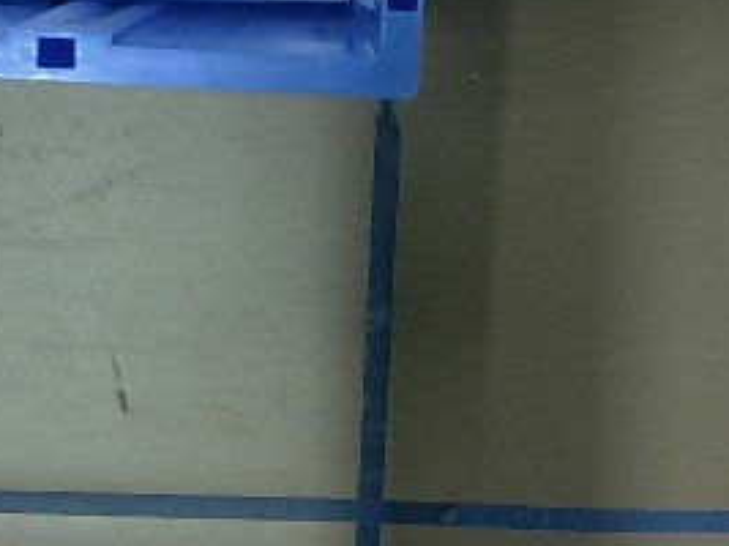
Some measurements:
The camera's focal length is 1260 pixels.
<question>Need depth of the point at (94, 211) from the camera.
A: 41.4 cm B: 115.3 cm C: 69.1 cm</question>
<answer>A</answer>
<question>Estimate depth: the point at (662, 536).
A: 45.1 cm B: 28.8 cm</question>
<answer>A</answer>
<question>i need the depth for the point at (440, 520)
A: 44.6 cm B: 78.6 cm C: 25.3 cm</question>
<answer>A</answer>
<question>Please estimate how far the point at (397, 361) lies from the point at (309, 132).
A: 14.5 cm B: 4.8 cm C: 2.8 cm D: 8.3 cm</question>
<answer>D</answer>
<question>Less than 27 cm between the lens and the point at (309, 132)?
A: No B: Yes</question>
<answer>A</answer>
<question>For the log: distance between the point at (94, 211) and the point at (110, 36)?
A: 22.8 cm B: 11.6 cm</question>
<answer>B</answer>
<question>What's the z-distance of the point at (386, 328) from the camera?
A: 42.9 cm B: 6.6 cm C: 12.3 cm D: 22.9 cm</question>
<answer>A</answer>
